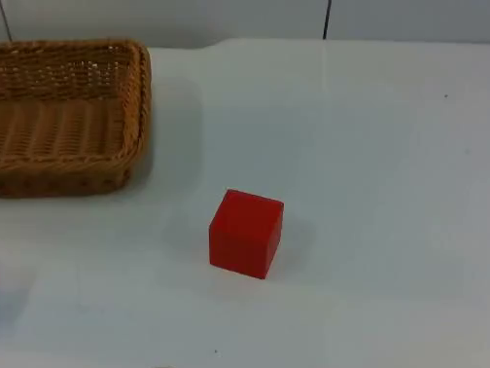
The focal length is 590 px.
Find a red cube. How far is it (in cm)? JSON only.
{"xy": [246, 233], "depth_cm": 45.8}
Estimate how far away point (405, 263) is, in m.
0.497
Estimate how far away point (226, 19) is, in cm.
71.9
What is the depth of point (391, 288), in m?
0.480
